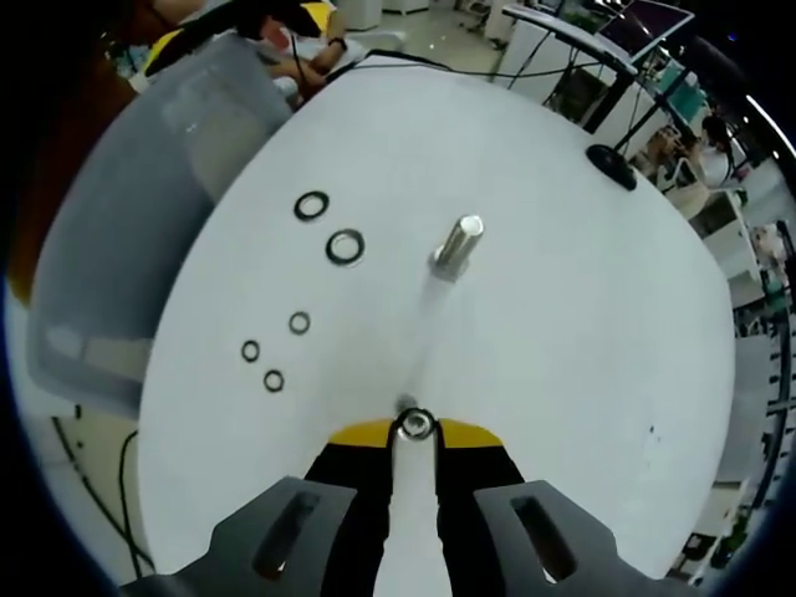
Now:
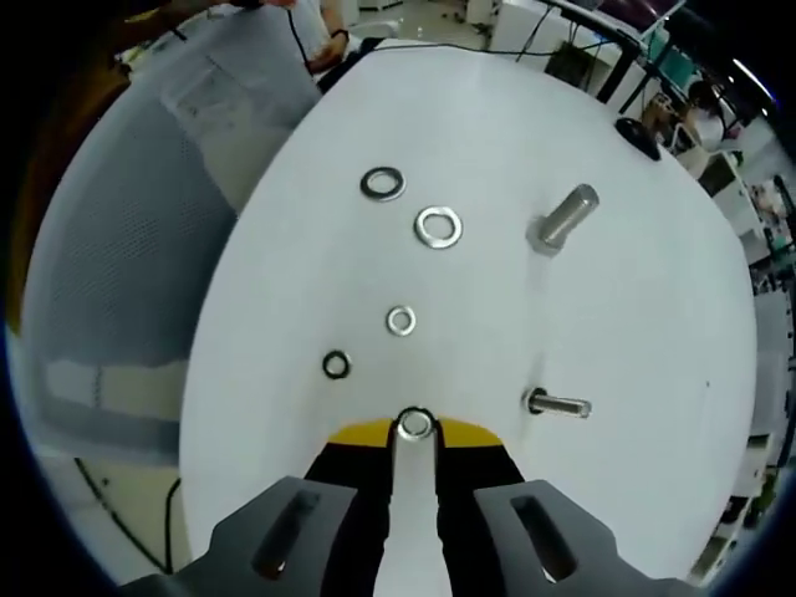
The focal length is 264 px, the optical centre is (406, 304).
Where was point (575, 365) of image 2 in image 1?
[458, 388]
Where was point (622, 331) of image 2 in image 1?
[528, 365]
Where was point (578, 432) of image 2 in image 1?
hidden
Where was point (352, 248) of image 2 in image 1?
[276, 257]
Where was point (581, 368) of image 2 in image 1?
[465, 393]
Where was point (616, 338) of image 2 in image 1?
[517, 371]
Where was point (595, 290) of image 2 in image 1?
[499, 320]
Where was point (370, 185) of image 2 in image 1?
[303, 204]
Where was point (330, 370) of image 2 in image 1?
[244, 351]
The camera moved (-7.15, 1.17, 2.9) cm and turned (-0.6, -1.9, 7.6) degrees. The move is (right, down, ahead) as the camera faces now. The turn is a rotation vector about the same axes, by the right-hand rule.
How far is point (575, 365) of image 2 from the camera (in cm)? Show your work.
In image 1: (458, 388)
Lens distortion: too large to triangulate
Estimated depth ~ 16.5 cm
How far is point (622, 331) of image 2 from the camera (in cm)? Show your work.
In image 1: (528, 365)
Lens distortion: too large to triangulate
Estimated depth ~ 17.2 cm
